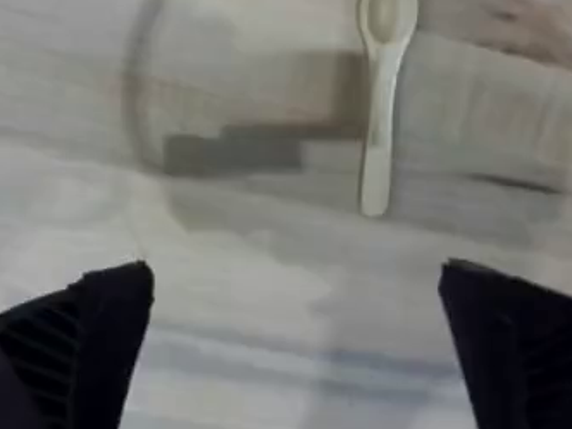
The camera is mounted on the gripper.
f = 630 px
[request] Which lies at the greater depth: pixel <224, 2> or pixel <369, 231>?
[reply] Pixel <369, 231>.
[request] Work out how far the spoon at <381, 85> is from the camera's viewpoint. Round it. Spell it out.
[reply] Twenty-nine centimetres.
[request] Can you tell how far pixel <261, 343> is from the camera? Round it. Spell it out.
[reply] Thirty-four centimetres.
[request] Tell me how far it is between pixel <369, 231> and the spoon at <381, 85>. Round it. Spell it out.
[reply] Seven centimetres.
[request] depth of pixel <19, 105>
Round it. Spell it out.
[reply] Twenty-nine centimetres.
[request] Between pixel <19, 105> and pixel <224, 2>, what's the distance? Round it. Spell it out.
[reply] Eleven centimetres.
